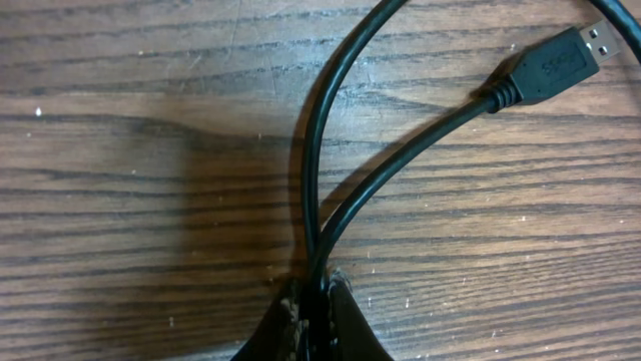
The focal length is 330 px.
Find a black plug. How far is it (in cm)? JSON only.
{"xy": [557, 63], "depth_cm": 10.1}
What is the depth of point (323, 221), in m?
0.098
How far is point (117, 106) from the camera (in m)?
0.086
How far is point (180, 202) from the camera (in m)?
0.091
